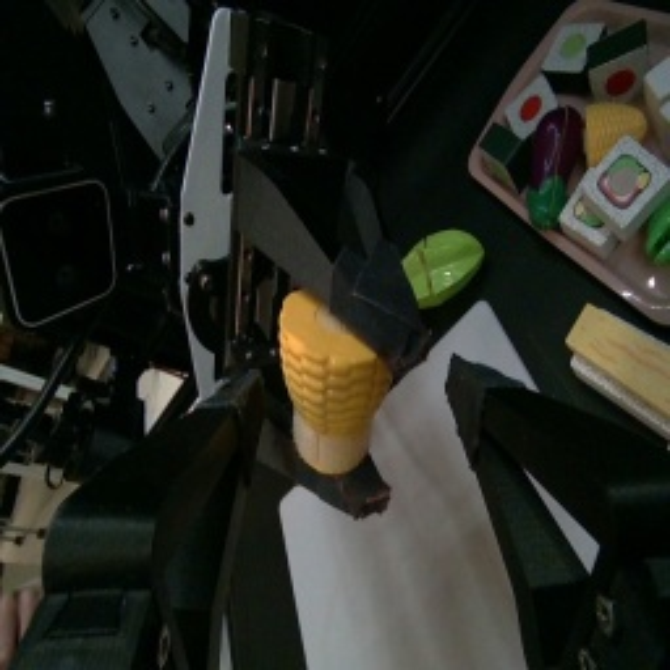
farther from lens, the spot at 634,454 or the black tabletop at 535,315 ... The black tabletop at 535,315.
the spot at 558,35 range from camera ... 371 mm.
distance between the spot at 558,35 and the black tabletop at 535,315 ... 200 mm.
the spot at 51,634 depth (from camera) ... 67 mm.
